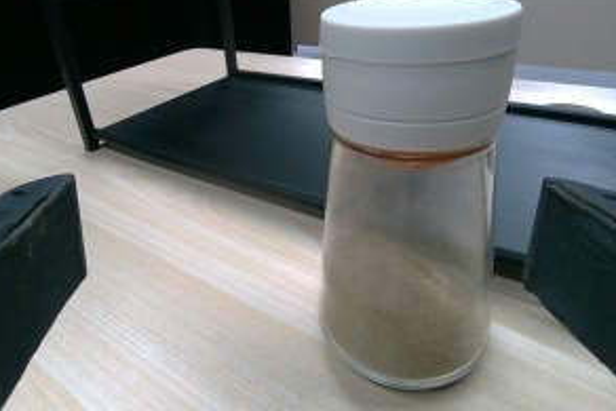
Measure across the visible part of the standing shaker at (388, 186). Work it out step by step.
True span ≈ 5.1 cm
Endpoints: (328, 182), (492, 195)
Span in the image = √((492 − 328)² + (195 − 182)²) = 165 px
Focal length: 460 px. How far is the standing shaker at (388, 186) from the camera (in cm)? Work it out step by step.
Depth = focal length × true span ÷ span in the image = 460 × 5.1 ÷ 165 = 14.2 cm
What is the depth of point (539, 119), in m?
0.341
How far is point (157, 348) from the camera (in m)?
0.193
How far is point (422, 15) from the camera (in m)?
0.120
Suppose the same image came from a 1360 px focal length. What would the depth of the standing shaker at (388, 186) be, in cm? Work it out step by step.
Depth = focal length × true span ÷ span in the image = 1360 × 5.1 ÷ 165 = 42.0 cm
